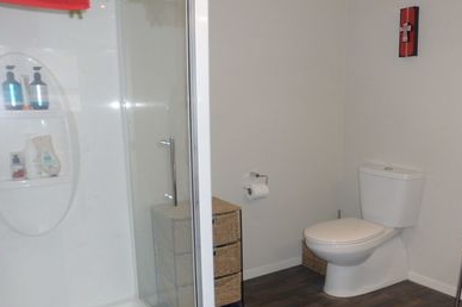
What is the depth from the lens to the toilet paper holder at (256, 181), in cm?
253.4
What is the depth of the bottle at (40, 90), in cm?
179.8
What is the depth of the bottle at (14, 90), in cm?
174.5
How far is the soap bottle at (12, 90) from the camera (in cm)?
174.5
